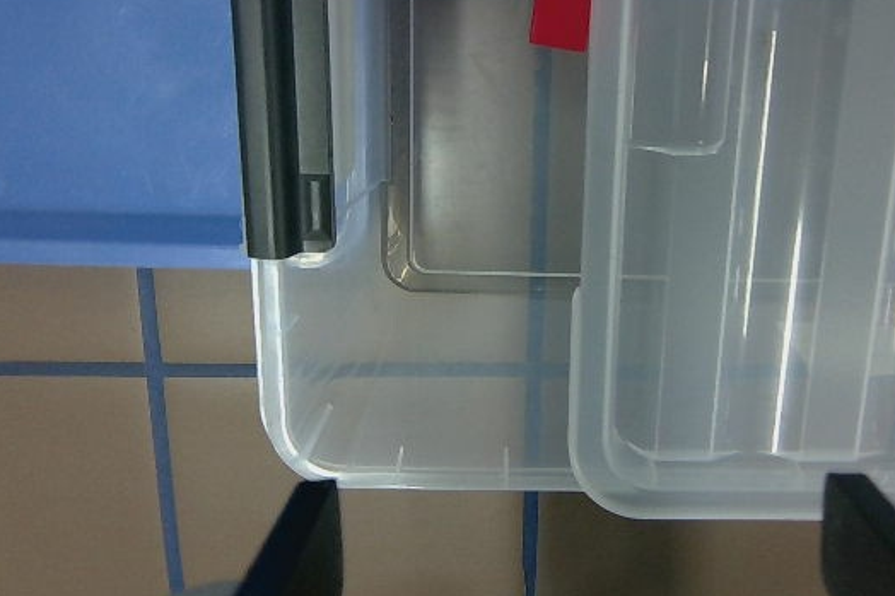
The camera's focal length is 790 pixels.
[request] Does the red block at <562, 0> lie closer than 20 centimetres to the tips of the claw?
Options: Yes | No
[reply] No
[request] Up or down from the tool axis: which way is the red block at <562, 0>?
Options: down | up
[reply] up
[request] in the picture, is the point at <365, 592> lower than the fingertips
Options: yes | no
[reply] yes
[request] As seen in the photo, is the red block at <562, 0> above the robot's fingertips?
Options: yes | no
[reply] yes
